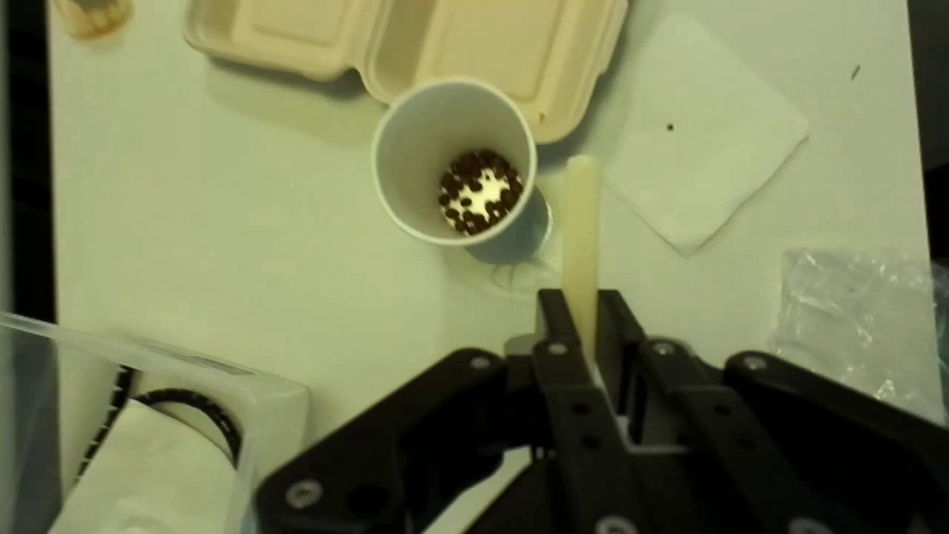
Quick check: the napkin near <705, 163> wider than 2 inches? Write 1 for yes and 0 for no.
1

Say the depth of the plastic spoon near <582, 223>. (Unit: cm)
16.6 centimeters

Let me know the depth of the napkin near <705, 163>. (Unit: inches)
14.7 inches

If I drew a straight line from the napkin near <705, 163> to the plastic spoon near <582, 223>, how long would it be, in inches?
9.8 inches

